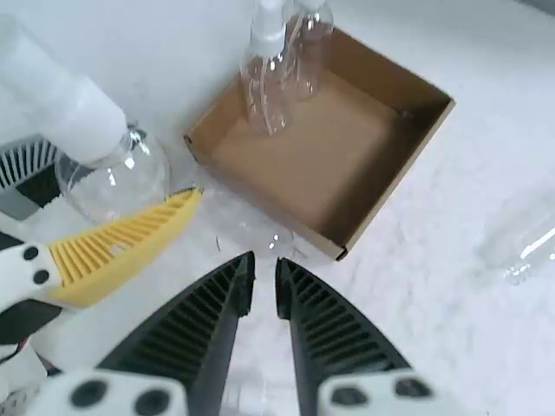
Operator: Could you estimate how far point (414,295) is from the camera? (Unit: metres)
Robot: 0.315 m.
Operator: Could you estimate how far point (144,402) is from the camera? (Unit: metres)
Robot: 0.070 m.
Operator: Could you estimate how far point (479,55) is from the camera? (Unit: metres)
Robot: 0.379 m.
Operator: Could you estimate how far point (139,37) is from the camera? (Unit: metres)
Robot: 0.383 m.
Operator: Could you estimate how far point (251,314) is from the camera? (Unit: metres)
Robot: 0.311 m.
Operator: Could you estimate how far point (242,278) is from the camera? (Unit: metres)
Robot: 0.124 m.
